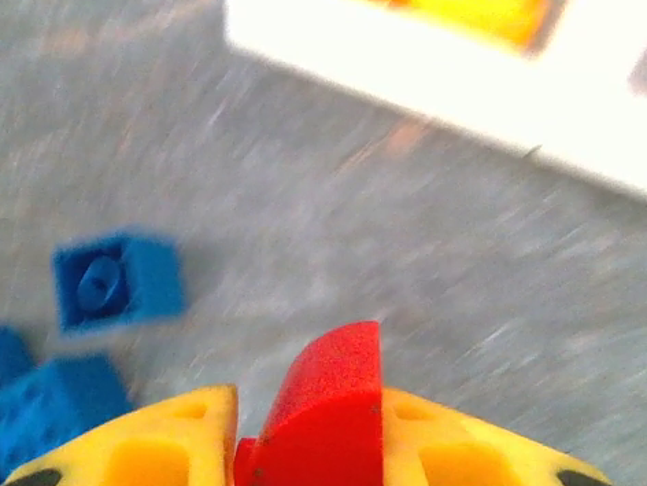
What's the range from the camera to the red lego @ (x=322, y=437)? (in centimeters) 7
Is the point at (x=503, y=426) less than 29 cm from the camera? yes
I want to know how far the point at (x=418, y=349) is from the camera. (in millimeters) 210
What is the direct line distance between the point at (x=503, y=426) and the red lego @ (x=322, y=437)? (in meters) 0.15
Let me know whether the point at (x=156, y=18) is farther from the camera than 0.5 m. no
